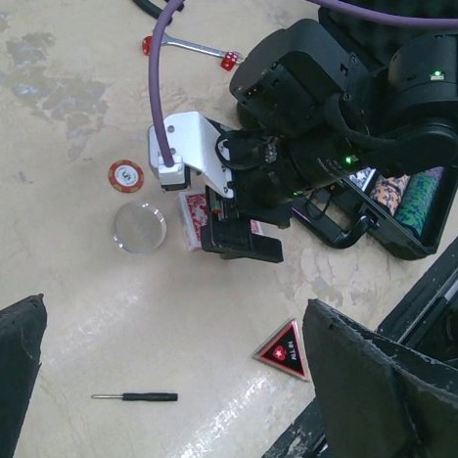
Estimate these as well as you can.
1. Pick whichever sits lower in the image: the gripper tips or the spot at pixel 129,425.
In the image, the spot at pixel 129,425 appears lower than the gripper tips.
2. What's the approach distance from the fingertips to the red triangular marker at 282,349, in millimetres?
134 millimetres ahead.
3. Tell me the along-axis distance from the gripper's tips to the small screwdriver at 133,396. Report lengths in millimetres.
The small screwdriver at 133,396 is 69 millimetres ahead.
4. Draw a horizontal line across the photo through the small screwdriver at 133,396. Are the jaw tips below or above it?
In the photo, the jaw tips are above the small screwdriver at 133,396.
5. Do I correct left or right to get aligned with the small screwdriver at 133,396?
The answer is left.
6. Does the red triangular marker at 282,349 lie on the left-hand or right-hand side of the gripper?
I'm going with right.
